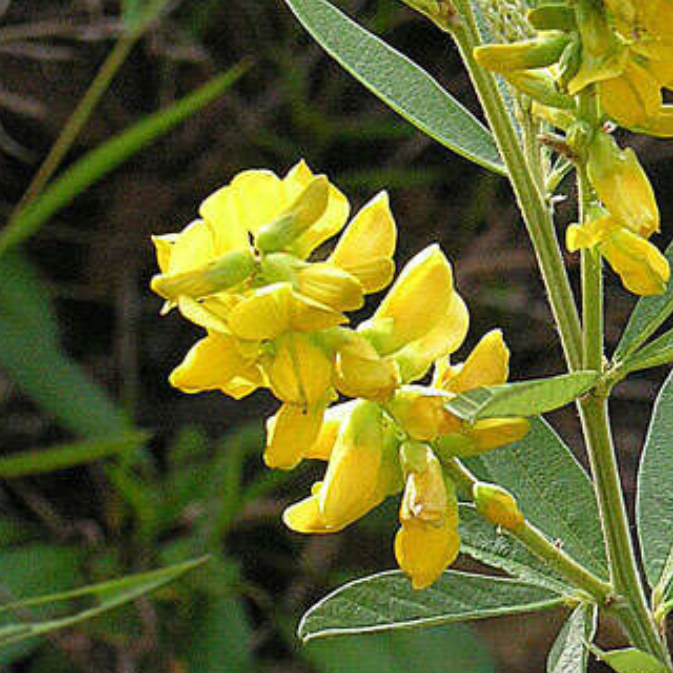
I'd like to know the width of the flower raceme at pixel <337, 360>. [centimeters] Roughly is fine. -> 3
